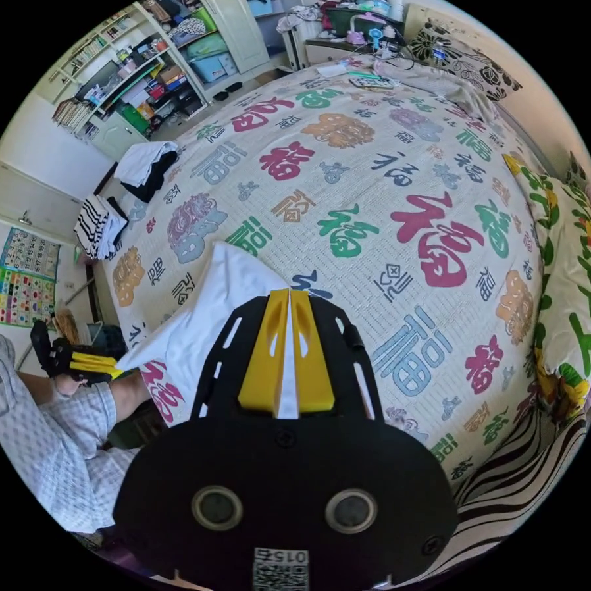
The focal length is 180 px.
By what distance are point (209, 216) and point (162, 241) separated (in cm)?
15.7

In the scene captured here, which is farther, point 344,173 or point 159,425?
point 159,425

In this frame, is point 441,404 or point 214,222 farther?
point 214,222

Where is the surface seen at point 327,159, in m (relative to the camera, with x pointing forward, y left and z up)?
(0.348, -0.073, 0.305)

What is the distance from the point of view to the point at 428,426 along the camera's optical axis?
0.847 feet

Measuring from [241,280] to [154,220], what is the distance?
0.372 metres

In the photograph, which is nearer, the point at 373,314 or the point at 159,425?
the point at 373,314

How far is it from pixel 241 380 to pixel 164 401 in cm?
47.8

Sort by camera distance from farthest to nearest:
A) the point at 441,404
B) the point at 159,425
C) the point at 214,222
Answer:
the point at 159,425
the point at 214,222
the point at 441,404

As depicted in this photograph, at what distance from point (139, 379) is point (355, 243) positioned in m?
0.810

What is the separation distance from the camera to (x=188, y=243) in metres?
0.380

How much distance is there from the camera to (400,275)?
29.6 centimetres

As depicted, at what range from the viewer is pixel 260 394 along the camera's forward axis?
61 mm

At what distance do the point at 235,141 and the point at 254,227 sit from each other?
319 mm

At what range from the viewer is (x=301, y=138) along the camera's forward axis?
0.369 meters

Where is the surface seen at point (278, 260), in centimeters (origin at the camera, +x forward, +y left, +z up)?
(33.4, 3.2, 6.5)

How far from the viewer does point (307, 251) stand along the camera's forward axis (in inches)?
12.88

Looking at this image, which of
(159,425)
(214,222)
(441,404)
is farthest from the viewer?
(159,425)

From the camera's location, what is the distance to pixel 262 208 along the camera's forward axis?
35.7 cm

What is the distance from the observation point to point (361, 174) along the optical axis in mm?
330

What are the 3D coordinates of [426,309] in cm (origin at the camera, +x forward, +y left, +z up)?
(28.3, -23.4, -2.5)

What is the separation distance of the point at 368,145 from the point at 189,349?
0.625 metres

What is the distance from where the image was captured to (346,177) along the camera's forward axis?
335 mm
